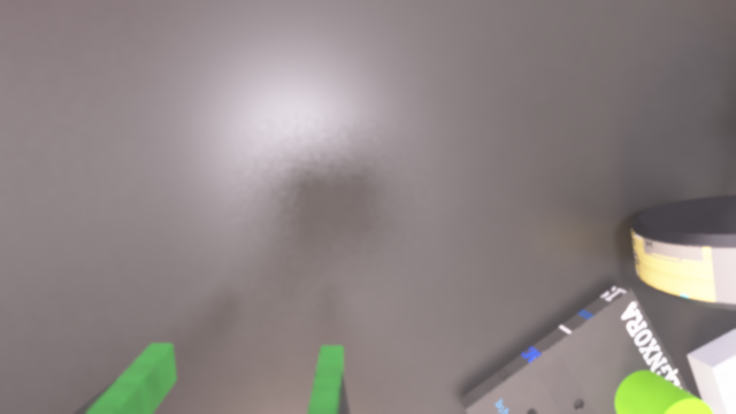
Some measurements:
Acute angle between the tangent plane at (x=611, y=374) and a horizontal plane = 0 degrees
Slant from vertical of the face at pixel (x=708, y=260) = 32 degrees
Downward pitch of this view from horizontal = 80 degrees
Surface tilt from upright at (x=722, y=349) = 0 degrees
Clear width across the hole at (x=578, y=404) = 0.3 in
